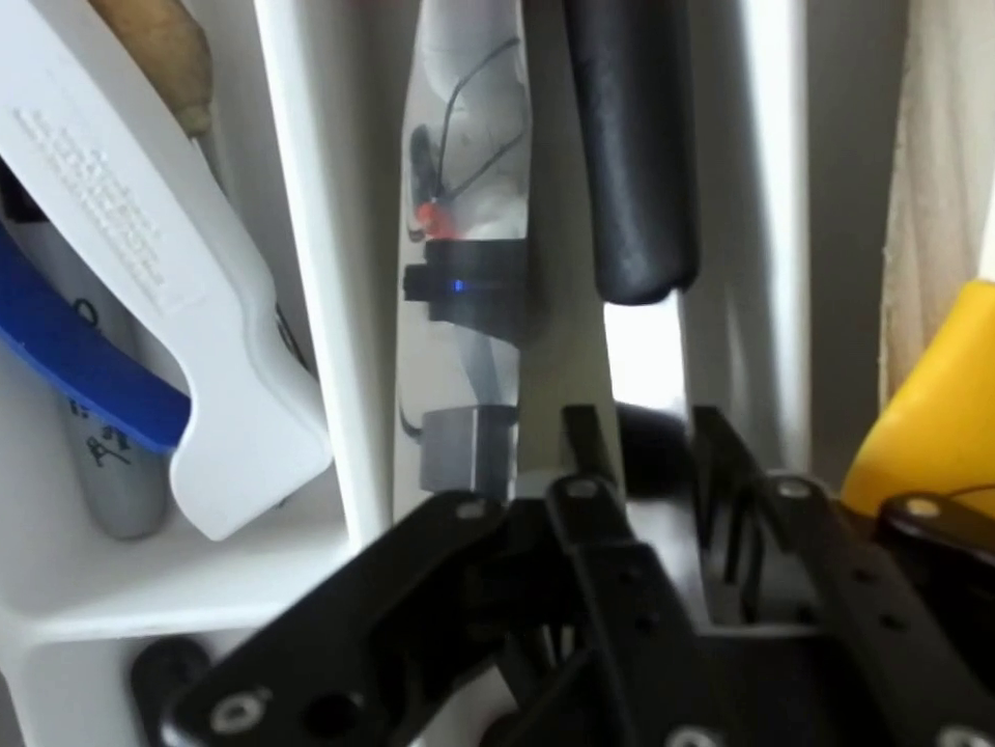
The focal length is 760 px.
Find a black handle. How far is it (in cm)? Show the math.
Position in the image: (628, 32)
Endpoints: (586, 154), (688, 143)
Apparent size = √((688 − 586)² + (154 − 143)²) = 103 px
Actual size ≈ 1.9 cm
Depth = focal length × actual size ÷ apparent size = 760 × 1.9 ÷ 103 = 14.0 cm
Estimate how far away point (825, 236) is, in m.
0.17
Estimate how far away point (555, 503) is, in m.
0.12
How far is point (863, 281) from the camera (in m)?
0.18
